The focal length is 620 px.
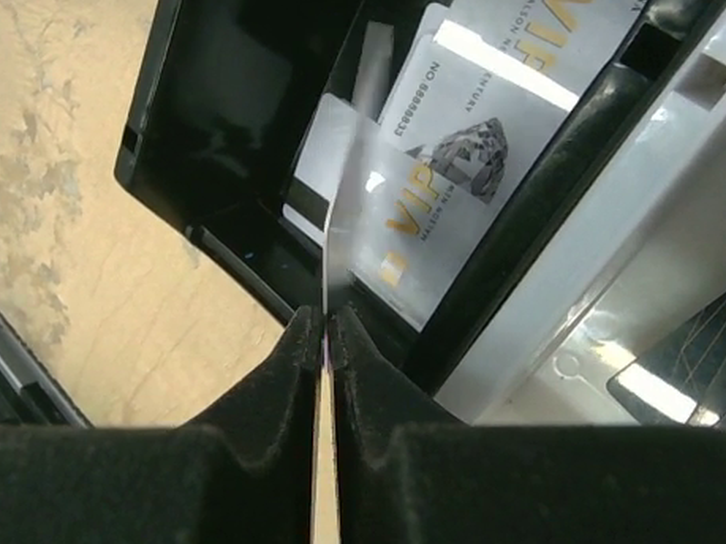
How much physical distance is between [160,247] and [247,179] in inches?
4.27

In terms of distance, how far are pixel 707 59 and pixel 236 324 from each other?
0.238 m

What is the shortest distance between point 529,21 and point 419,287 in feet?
0.294

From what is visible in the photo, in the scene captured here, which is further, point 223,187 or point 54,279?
point 54,279

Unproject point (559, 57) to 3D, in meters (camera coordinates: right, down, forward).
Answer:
(0.054, -0.059, 0.171)

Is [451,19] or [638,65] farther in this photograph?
[451,19]

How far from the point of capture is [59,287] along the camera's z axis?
39.0 centimetres

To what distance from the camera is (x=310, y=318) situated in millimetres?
132

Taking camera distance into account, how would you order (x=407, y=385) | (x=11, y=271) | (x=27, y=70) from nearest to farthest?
(x=407, y=385) < (x=27, y=70) < (x=11, y=271)

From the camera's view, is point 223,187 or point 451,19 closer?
point 451,19

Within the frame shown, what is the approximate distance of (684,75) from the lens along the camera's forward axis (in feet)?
0.325

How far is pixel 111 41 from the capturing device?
0.300 meters

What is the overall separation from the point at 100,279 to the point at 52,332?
0.085m

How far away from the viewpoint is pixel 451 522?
0.032 metres

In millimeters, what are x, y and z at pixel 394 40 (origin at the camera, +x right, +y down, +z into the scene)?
(10, -75, 198)

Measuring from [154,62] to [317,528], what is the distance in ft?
0.437

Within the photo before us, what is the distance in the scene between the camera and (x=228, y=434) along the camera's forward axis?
7.6cm

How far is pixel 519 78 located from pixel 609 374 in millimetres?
90

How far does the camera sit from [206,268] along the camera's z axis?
0.300 metres

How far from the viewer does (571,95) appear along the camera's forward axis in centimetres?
17.0

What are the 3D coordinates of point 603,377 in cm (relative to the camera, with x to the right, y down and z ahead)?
(7.2, 3.1, 19.0)

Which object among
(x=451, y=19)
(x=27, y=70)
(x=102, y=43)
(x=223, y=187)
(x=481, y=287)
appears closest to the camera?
(x=481, y=287)

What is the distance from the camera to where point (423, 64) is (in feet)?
0.629
